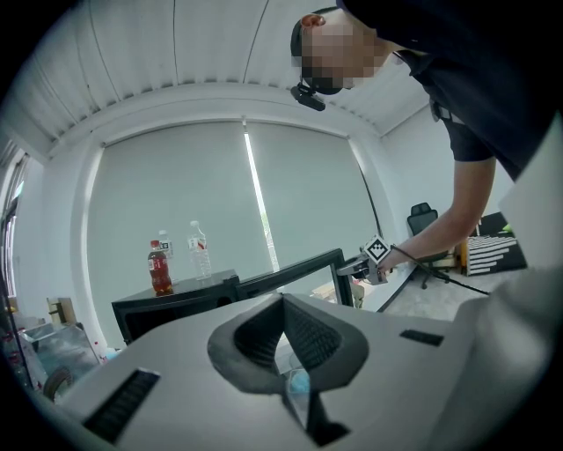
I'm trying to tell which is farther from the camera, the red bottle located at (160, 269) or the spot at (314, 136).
the spot at (314, 136)
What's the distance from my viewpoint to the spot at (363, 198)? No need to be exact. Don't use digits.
one thousand seven hundred nine millimetres
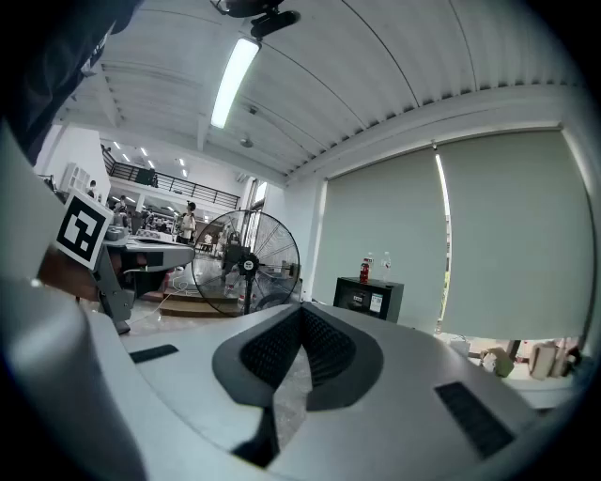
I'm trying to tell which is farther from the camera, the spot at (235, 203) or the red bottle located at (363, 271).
the spot at (235, 203)
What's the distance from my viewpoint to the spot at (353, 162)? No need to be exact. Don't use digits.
one thousand nine hundred fifty-five millimetres
